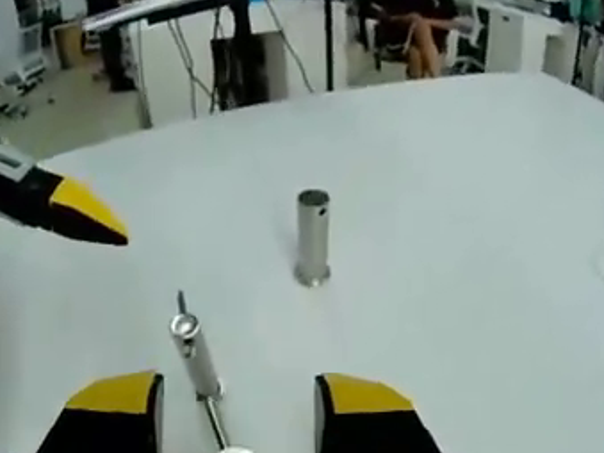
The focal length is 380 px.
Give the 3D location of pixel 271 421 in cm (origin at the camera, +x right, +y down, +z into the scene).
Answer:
(-1.1, 10.2, 17.8)

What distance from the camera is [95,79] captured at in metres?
3.536

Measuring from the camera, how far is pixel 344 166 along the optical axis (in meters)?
0.383

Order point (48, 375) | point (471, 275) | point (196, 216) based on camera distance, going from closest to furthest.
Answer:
point (48, 375) → point (471, 275) → point (196, 216)

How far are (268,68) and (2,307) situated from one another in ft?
6.560

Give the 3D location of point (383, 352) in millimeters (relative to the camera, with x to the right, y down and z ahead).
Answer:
(51, 74, 213)

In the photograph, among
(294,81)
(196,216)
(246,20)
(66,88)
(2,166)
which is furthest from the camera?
(66,88)

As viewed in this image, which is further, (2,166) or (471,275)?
(471,275)

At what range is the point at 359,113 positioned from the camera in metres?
0.496

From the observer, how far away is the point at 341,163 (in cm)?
38.8

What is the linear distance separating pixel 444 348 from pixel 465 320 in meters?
0.028

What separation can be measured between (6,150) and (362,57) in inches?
97.79

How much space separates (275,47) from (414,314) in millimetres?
1986

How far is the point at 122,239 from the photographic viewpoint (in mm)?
177

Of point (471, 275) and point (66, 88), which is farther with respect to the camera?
point (66, 88)

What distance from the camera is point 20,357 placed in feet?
0.625

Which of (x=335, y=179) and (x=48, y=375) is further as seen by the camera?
(x=335, y=179)

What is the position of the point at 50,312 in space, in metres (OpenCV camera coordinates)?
(-0.179, 0.067, 0.225)

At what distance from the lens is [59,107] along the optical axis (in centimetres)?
288.3

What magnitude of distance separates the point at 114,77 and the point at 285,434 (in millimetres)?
3663

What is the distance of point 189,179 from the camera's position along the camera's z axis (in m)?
0.368

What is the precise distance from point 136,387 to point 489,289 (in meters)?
0.240

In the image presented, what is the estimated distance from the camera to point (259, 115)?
49.7 centimetres
